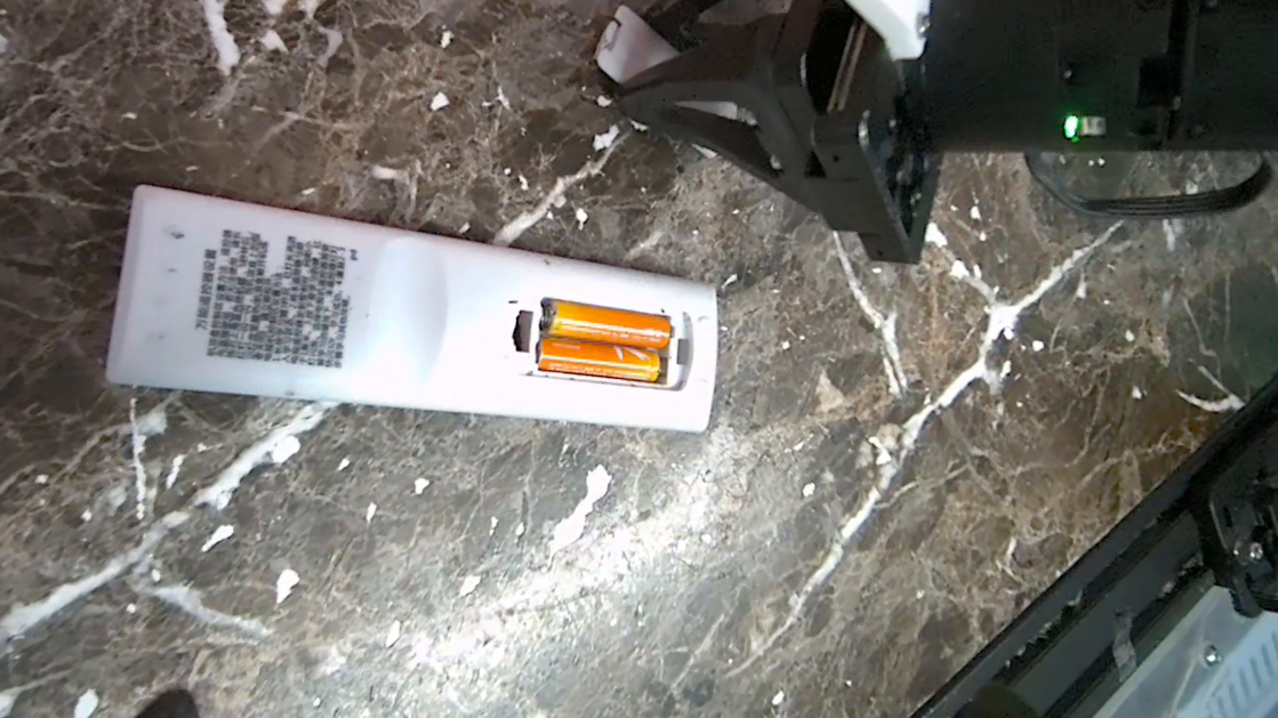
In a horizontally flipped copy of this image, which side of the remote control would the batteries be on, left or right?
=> Left.
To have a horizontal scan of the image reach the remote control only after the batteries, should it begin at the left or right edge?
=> Right.
